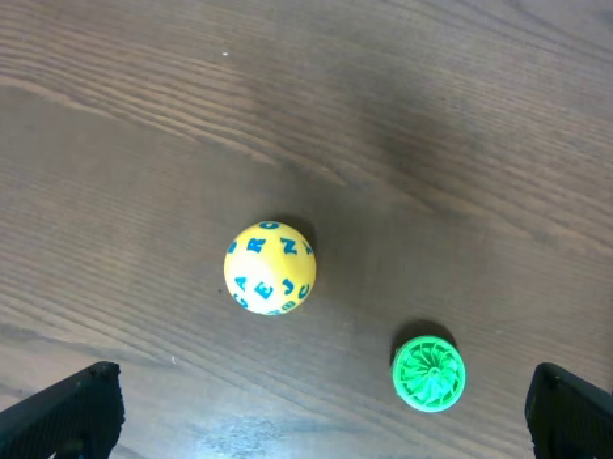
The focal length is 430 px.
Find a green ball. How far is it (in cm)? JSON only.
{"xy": [428, 373], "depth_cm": 29.9}
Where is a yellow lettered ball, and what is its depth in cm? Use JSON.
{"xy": [270, 267], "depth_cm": 28.0}
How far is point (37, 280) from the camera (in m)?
0.339
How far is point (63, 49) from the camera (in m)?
0.396
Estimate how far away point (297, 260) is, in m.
0.287
